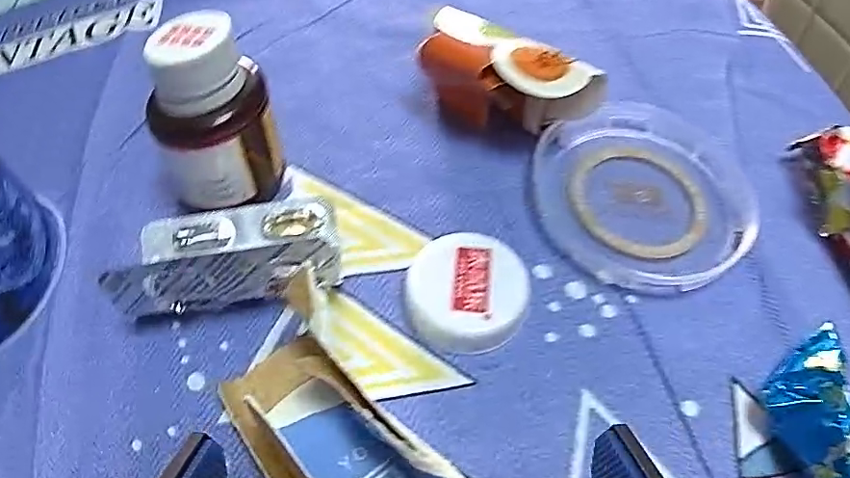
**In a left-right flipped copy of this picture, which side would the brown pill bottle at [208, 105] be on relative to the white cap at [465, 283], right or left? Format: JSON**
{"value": "right"}

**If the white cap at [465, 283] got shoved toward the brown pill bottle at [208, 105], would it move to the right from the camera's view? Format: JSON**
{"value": "no"}

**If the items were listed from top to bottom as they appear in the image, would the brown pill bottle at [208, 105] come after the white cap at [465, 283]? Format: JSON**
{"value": "no"}

